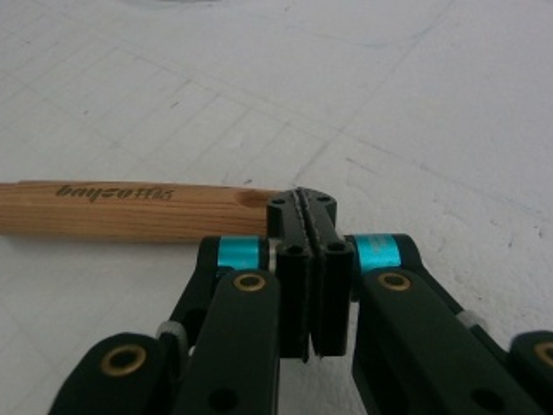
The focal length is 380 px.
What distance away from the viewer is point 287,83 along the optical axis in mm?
172

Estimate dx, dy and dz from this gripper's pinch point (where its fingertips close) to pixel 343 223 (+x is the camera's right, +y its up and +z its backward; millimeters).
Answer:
(19, 1, -17)

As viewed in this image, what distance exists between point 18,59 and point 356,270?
0.761 ft

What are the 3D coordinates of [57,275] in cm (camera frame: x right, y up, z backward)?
(-7.7, -2.4, -12.8)

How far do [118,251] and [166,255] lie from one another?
0.72 inches

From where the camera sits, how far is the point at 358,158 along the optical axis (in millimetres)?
144

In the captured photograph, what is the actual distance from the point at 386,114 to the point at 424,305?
0.360ft

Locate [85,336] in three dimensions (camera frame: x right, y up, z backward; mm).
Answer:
(-60, -41, -115)

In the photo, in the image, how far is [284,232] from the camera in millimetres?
80

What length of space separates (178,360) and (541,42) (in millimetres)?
199

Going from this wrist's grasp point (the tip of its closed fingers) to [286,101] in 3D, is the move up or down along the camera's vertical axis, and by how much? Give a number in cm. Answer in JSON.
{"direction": "up", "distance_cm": 5.3}

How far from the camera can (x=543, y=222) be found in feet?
0.404

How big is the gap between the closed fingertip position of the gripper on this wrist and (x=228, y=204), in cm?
1.9

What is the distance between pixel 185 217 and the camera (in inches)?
4.62

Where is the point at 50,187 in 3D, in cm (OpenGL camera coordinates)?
(-7.5, 0.7, -12.1)

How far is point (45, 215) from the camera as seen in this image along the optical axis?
0.118 m

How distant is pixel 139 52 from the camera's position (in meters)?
0.198

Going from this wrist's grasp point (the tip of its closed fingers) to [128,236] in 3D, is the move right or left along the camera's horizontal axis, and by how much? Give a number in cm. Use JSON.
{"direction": "left", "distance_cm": 5.2}

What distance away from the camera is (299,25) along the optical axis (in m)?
0.197

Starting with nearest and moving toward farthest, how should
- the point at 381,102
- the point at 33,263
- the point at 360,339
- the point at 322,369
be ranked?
the point at 360,339 → the point at 322,369 → the point at 33,263 → the point at 381,102

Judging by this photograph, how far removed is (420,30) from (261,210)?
0.139m

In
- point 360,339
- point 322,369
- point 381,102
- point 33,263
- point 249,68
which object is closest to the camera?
point 360,339

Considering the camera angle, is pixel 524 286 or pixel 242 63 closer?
pixel 524 286

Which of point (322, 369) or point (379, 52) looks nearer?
point (322, 369)

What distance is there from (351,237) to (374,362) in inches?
0.98

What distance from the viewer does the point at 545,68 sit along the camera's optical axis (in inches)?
6.37
